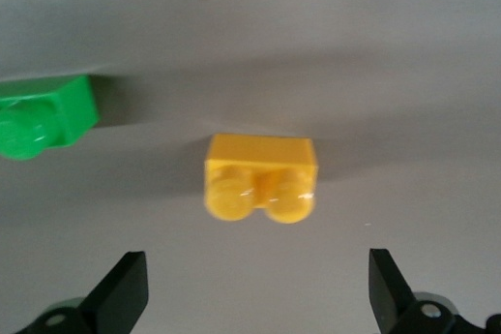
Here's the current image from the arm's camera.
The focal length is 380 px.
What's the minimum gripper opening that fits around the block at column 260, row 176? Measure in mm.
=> ~45 mm
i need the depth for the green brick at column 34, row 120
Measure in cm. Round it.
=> ~18 cm
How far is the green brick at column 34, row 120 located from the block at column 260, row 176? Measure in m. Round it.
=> ~0.12 m
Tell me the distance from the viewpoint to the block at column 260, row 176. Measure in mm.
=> ~216 mm
